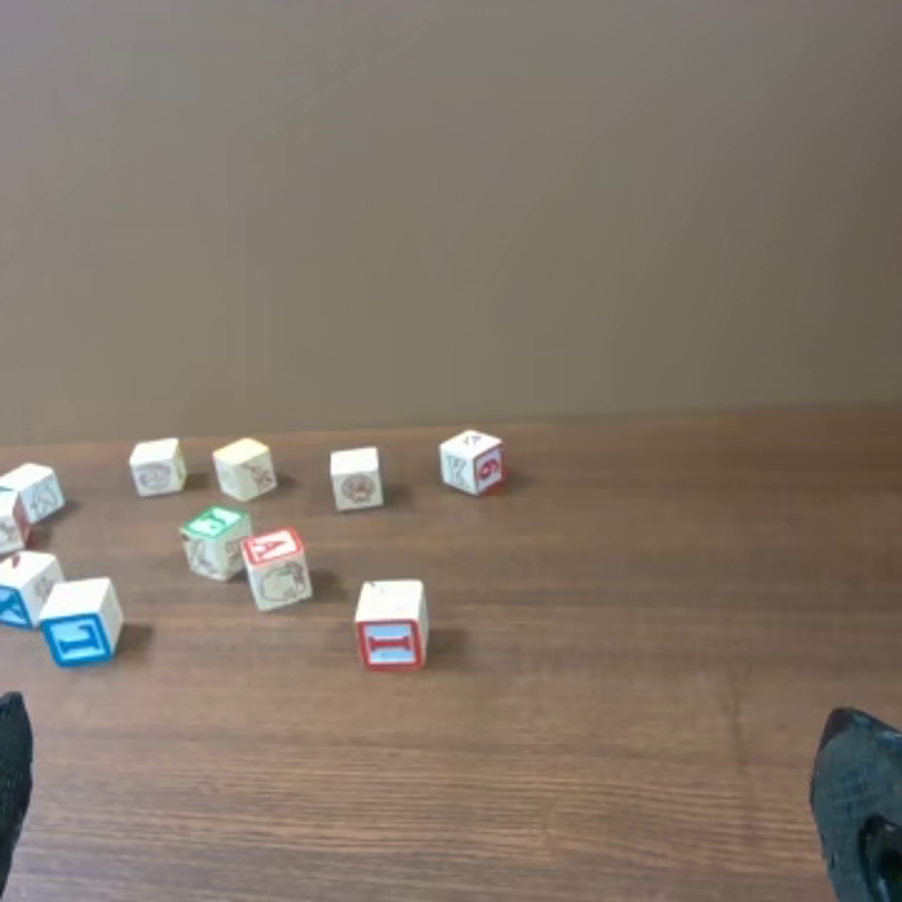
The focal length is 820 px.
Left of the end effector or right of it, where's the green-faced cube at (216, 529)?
Left.
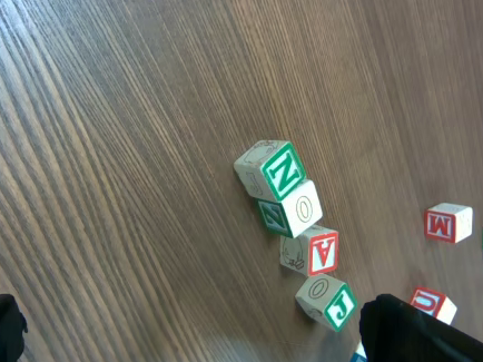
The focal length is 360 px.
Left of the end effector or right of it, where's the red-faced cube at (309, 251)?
Right.
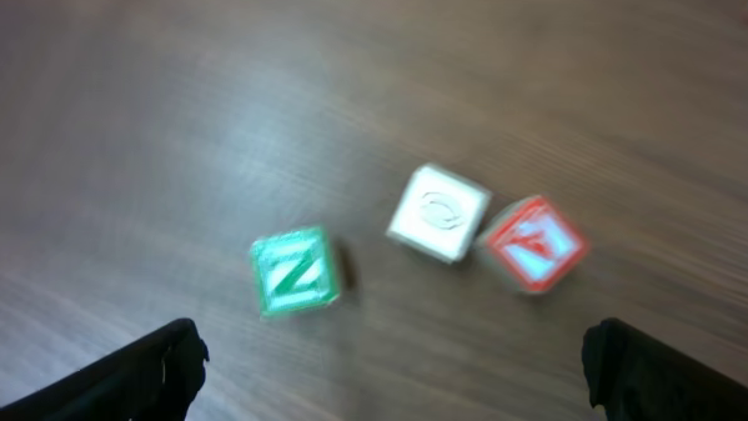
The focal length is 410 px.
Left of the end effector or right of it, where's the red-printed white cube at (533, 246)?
Right.
